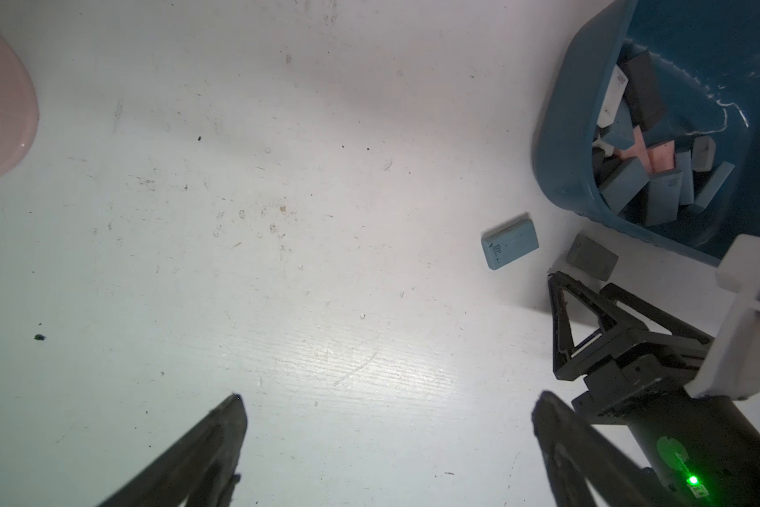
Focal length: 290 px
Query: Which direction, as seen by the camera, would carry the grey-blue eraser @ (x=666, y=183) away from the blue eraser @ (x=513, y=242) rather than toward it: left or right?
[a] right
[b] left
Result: a
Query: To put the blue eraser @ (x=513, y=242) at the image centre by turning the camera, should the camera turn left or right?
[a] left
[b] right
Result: b
